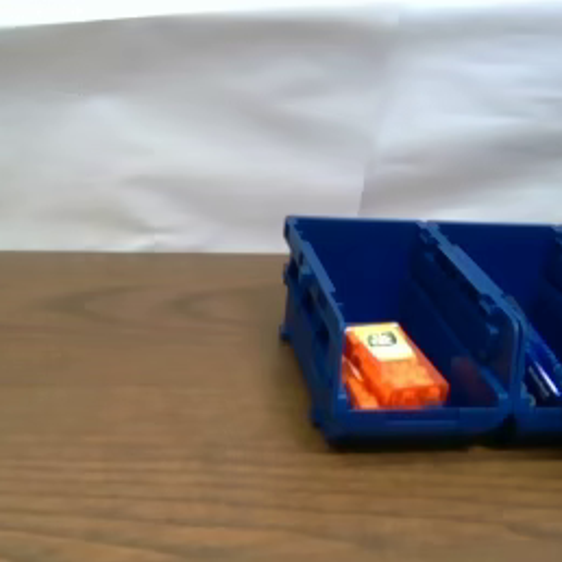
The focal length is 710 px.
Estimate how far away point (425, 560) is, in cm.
33.3
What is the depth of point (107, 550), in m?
0.329
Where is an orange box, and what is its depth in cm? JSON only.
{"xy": [401, 377], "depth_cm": 38.7}
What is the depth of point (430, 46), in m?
0.546
